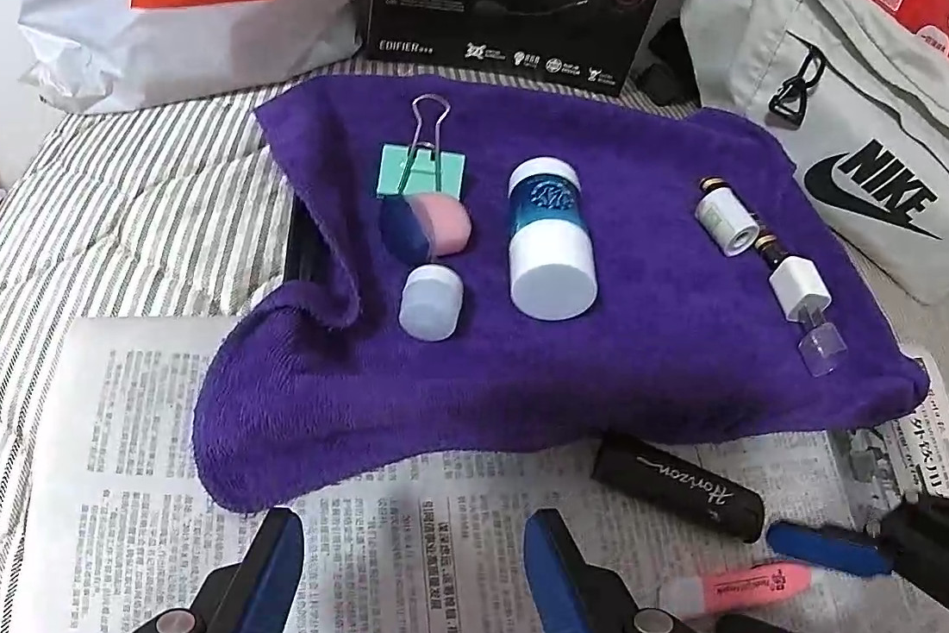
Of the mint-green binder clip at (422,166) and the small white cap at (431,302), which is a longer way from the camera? The mint-green binder clip lies farther out.
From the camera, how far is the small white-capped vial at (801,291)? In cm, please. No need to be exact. The camera is 24 cm from the small white-capped vial at (801,291).
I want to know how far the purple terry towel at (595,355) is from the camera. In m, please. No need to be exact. Looks like 0.22 m.
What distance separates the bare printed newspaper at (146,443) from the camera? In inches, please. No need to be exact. Maybe 7 in.
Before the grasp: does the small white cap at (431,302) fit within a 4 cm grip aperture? Yep.
